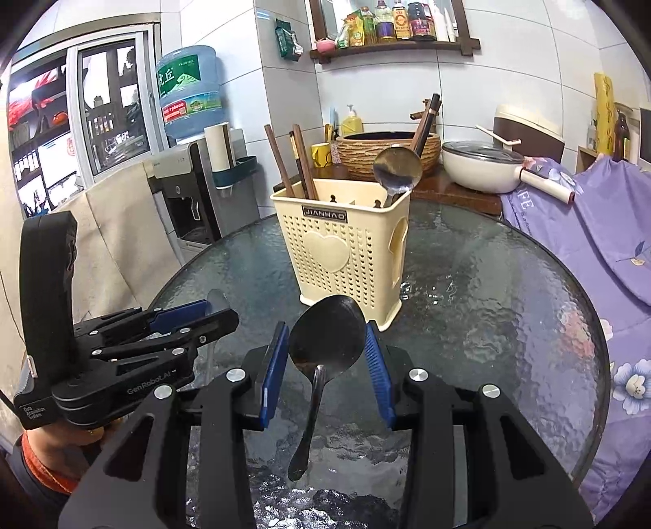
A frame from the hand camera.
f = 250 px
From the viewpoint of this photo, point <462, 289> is 32.6 centimetres away.
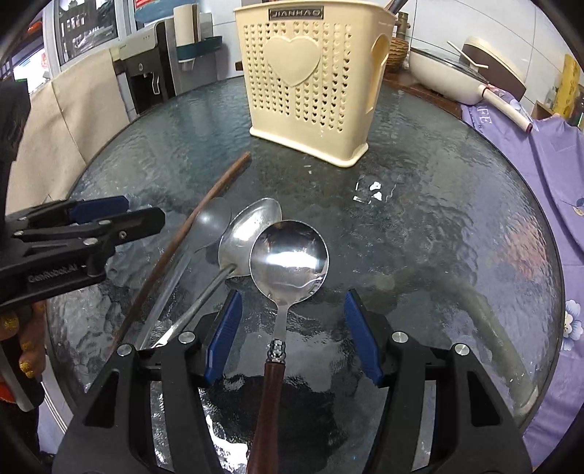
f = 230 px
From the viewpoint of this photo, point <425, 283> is 13.6 centimetres away.
